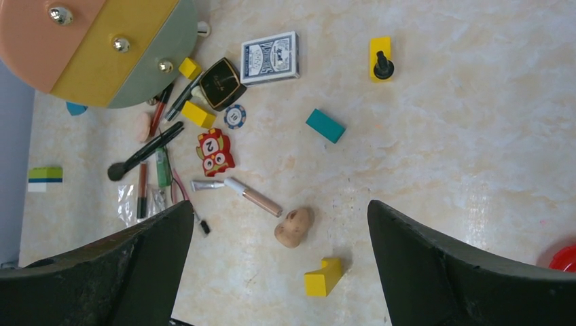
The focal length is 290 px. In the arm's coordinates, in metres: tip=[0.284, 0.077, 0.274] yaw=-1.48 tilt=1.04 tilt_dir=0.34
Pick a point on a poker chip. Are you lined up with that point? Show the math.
Poker chip: at (234, 118)
Spot straight below the gripper: (361, 202)
Gap right in the picture ≈ -0.194 m
Gap up in the picture ≈ 0.132 m
Picture right, in the arm's axes = (cos(yaw), sin(yaw)) = (cos(-1.48), sin(-1.48)) = (0.091, -0.996)
Picture up, in the arm's axes = (-sin(yaw), cos(yaw)) = (0.996, 0.091)
Move = gap right * picture right + gap up * picture up = -0.194 * (0.091, -0.996) + 0.132 * (0.996, 0.091) = (0.114, 0.205) m
Target = tip + move = (0.284, 0.077) + (0.114, 0.205) = (0.398, 0.282) m
Length of the move = sqrt(0.114^2 + 0.205^2) = 0.235 m
Lined up (within 0.02 m)? 0.235 >= 0.02, so no
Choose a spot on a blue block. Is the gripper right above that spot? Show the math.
Blue block: at (318, 121)
Spot straight below the gripper: (361, 202)
Gap right in the picture ≈ -0.052 m
Gap up in the picture ≈ 0.110 m
Picture right, in the arm's axes = (cos(yaw), sin(yaw)) = (cos(-1.48), sin(-1.48)) = (0.091, -0.996)
Picture up, in the arm's axes = (-sin(yaw), cos(yaw)) = (0.996, 0.091)
Move = gap right * picture right + gap up * picture up = -0.052 * (0.091, -0.996) + 0.110 * (0.996, 0.091) = (0.105, 0.062) m
Target = tip + move = (0.284, 0.077) + (0.105, 0.062) = (0.389, 0.139) m
Length of the move = sqrt(0.105^2 + 0.062^2) = 0.122 m
Lined up (within 0.02 m)? 0.122 >= 0.02, so no
